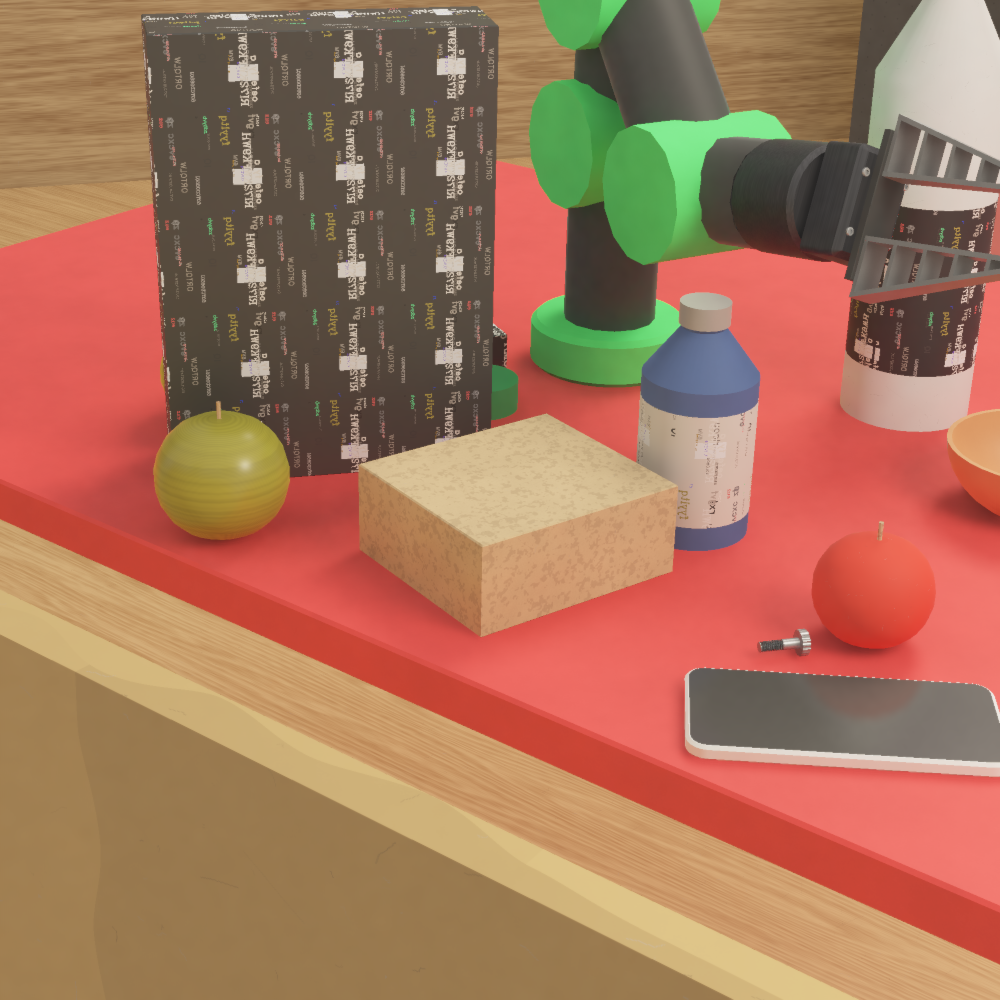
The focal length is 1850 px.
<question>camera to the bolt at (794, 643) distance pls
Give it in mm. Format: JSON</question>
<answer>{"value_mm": 976}</answer>
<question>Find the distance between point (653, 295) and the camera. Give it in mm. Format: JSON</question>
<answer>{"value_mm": 1326}</answer>
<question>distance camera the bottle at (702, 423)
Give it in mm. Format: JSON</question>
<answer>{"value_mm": 1052}</answer>
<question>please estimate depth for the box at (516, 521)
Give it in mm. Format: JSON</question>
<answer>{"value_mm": 993}</answer>
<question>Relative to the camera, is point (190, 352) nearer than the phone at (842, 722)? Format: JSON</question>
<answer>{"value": false}</answer>
